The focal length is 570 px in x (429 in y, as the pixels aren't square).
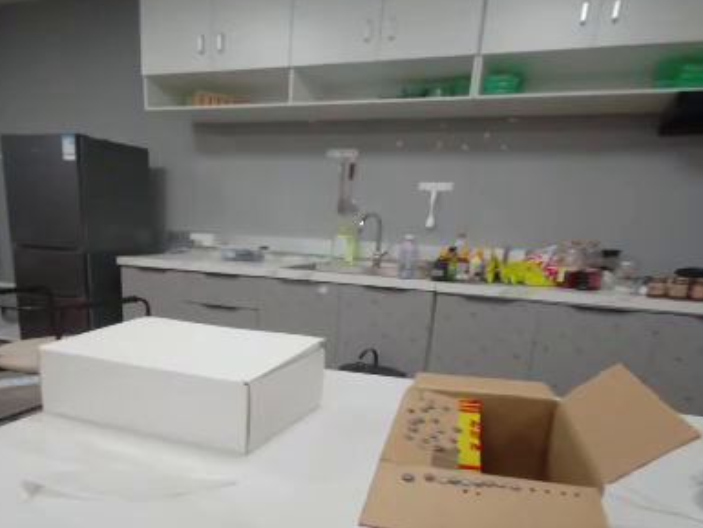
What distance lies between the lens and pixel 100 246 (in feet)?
9.528

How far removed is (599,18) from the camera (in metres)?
2.216

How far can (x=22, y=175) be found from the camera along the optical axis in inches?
123.22

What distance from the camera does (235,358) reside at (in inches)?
28.40

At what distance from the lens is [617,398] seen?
1.541ft

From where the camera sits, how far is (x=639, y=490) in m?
0.626

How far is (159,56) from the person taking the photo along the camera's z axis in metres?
2.950

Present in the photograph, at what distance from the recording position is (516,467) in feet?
1.928

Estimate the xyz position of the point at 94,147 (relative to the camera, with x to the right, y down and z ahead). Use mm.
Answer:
(-1258, -727, 2896)

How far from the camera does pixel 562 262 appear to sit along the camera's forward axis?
8.238ft

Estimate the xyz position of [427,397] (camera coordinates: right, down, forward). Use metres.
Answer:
(0.077, 0.183, 0.566)

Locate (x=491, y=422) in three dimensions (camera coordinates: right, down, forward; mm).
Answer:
(151, 230, 598)
